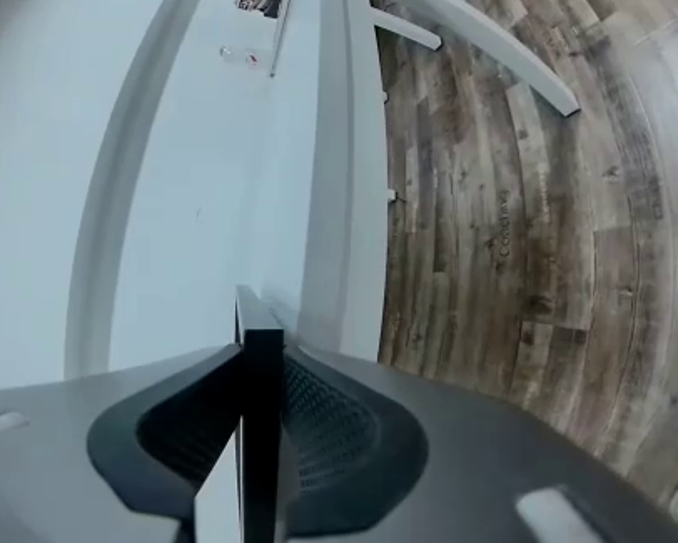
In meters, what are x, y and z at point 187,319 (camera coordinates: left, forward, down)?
(0.662, 1.005, 0.242)

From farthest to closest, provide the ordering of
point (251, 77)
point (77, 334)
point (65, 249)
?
1. point (251, 77)
2. point (77, 334)
3. point (65, 249)

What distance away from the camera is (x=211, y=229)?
102.2 centimetres

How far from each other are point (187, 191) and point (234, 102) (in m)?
0.531

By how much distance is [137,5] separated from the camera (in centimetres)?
59.7

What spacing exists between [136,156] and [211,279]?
0.704 meters

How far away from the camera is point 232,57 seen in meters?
0.959

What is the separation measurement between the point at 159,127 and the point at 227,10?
0.926 metres

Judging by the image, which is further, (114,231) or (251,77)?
(251,77)

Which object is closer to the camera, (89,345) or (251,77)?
(89,345)

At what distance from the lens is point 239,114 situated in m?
1.030

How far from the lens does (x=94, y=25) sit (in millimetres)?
508

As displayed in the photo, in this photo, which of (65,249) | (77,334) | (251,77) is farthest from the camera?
(251,77)

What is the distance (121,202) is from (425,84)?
157.8cm

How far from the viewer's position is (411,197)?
1190 millimetres

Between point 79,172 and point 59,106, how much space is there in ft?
1.321

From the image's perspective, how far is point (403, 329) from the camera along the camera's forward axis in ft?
4.007

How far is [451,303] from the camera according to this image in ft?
3.347

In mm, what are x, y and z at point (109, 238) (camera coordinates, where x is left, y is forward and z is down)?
(1009, 819, -114)

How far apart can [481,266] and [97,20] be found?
218.5 centimetres

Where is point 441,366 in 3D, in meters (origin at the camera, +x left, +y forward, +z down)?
(-0.415, 1.018, 0.379)

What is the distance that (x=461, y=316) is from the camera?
0.976 m
